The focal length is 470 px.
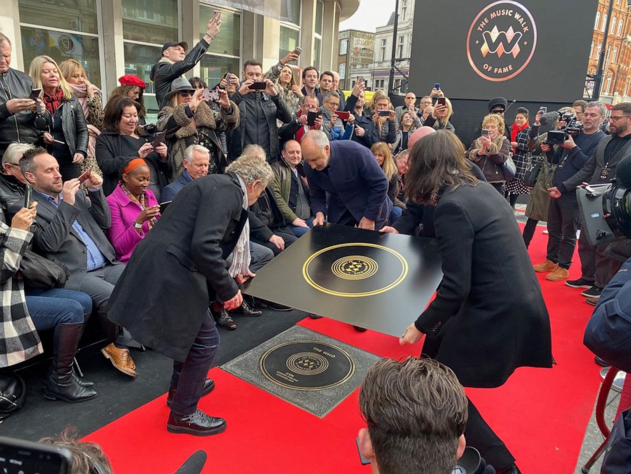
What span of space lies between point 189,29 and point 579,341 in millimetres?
9259

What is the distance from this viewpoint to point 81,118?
4547 millimetres

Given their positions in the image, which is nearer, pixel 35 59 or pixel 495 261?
pixel 495 261

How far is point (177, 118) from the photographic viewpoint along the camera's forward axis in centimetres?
468

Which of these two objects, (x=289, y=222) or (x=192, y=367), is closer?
(x=192, y=367)

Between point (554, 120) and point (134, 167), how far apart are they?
25.7 feet

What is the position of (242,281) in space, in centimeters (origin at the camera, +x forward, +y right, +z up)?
(324, -51, -31)

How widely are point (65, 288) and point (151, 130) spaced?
205 cm

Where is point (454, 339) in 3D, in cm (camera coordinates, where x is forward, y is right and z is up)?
(228, 68, -50)

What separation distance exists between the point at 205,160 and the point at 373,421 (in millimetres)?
3519

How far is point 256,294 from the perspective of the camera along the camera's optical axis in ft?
9.17

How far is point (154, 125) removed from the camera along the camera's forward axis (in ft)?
15.6

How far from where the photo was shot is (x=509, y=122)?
13.1 meters

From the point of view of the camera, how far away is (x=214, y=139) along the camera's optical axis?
16.2ft

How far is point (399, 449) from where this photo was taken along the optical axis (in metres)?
1.15

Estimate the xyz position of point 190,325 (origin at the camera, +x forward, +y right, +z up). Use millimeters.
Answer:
(2555, -687, -487)

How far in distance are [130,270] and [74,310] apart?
0.72 metres

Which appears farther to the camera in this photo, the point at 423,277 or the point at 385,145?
the point at 385,145

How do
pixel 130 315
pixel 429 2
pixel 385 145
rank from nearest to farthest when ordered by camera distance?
pixel 130 315
pixel 385 145
pixel 429 2

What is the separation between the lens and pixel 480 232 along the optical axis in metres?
2.18

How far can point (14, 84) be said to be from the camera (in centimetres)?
434

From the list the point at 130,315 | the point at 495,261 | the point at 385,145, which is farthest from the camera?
the point at 385,145

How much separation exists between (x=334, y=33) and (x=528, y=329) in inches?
653
